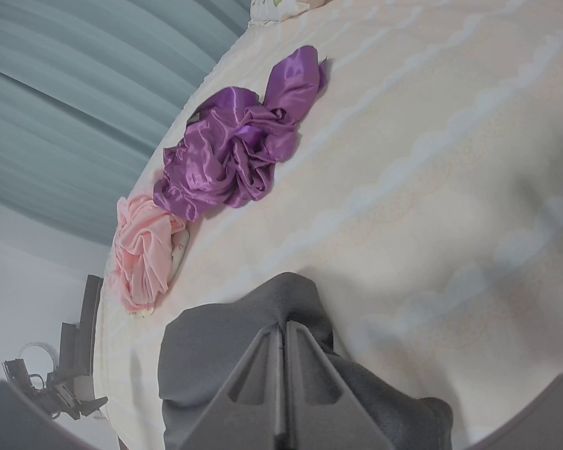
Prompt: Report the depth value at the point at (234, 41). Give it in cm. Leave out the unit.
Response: 94.9

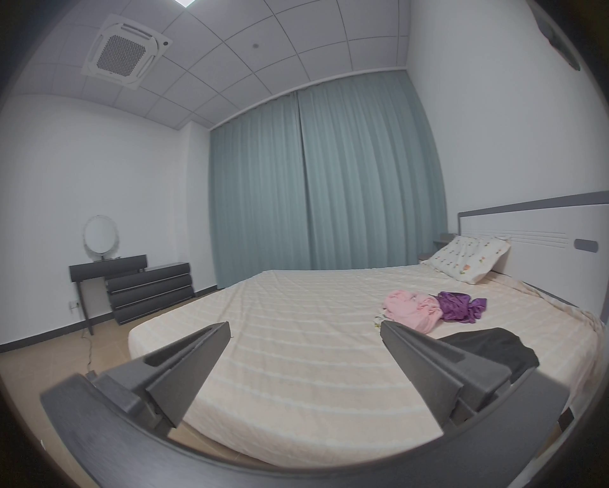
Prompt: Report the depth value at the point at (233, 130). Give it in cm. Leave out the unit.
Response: 227.2

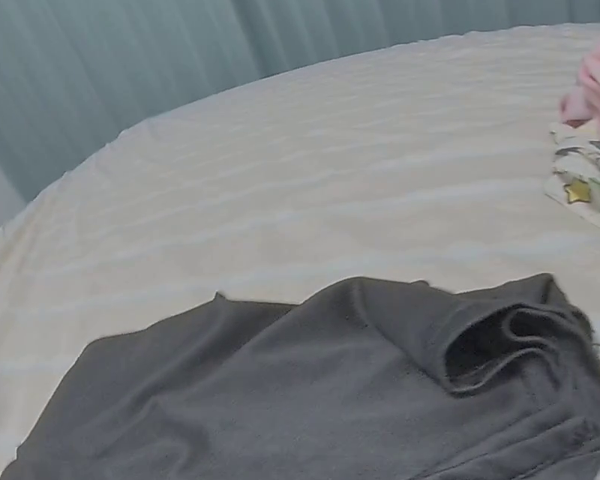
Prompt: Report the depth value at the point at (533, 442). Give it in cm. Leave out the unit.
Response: 10.8

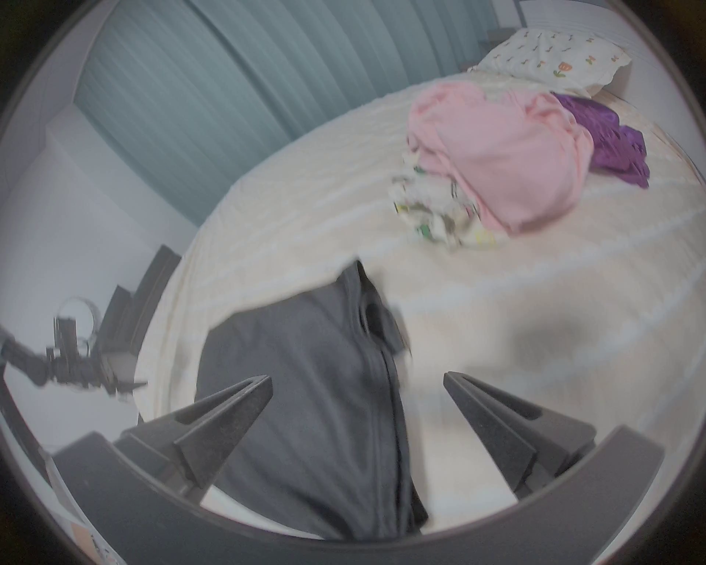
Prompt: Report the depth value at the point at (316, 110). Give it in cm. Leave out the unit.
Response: 100.9

